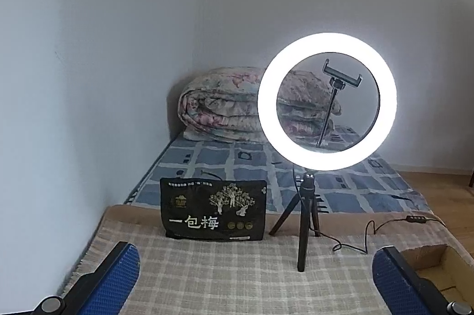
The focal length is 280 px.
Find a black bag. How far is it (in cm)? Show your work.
Location: (197, 208)
Opposite edges: (160, 207), (265, 211)
Size in the image = sqrt((265 - 160)^2 + (211 - 207)^2) = 105 px
Physical size: about 23.7 cm
Depth = focal length * physical size / size in the image = 280 * 23.7 / 105 = 63.2 cm
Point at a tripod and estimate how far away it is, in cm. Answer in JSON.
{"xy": [306, 192], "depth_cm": 57.5}
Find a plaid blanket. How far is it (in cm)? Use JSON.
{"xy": [200, 297], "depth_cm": 47.8}
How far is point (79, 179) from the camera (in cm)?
53.9
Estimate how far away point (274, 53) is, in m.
1.619
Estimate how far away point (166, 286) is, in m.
0.492
